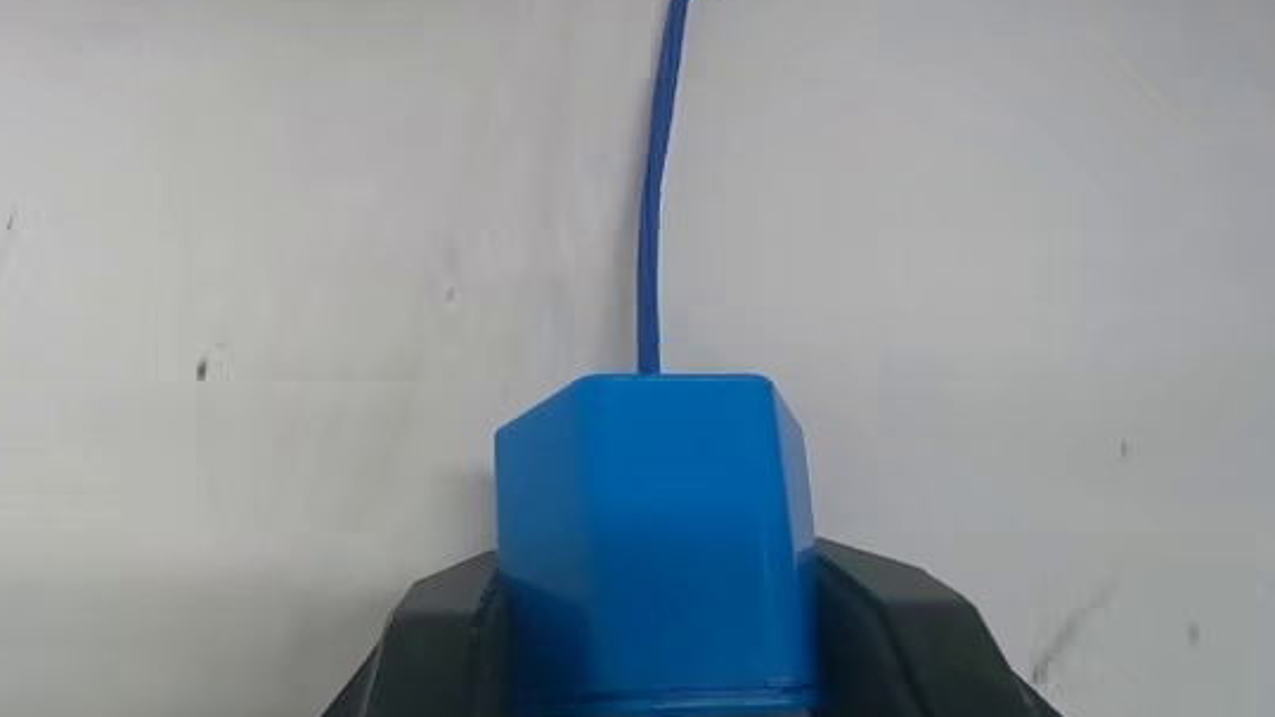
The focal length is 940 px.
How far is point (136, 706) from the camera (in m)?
0.106
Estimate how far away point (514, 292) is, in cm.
12.2
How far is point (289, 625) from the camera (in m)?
0.109
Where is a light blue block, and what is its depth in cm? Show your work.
Pixel: (651, 493)
Edge pixels: (650, 376), (661, 716)
Apparent size = √((661 − 650)² + (716 − 376)²) = 340 px
Physical size ≈ 3.1 cm
Distance from the camera = focal length × physical size ÷ apparent size = 940 × 3.1 ÷ 340 = 8.6 cm
